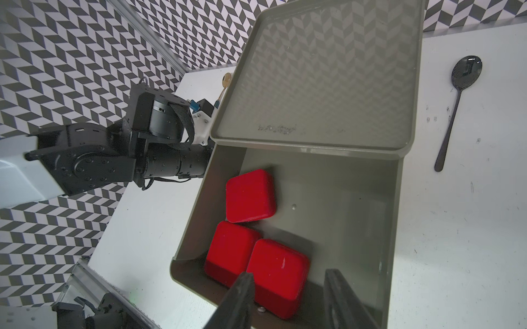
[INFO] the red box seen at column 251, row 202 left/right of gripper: Left
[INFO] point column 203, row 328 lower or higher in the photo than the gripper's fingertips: Lower
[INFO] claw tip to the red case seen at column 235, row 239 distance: 12.1 centimeters
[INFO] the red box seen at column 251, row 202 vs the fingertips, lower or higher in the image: Higher
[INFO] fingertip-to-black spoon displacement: Right 31.5 centimeters; up 9.6 centimeters; forward 29.4 centimeters
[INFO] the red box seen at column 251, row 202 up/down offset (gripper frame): Down 3.5 centimeters
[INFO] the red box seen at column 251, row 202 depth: 20.9 centimeters
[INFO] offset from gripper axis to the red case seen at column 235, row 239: Left 5.2 centimeters; down 6.4 centimeters
